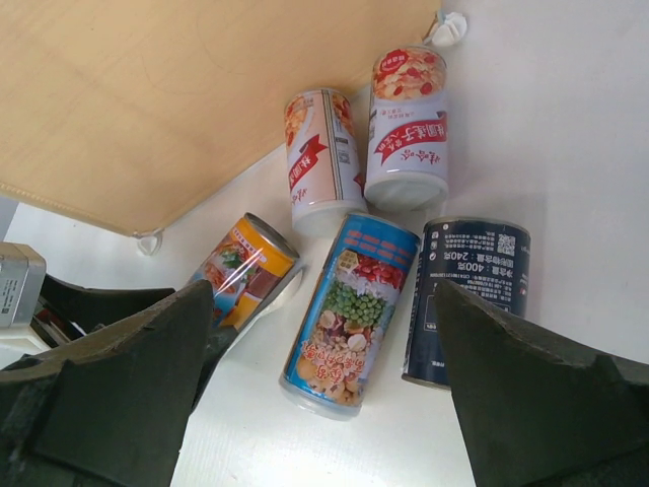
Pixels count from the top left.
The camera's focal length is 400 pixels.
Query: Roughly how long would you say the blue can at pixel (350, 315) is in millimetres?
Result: Roughly 135 millimeters
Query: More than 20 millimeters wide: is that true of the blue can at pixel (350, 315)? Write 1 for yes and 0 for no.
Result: 1
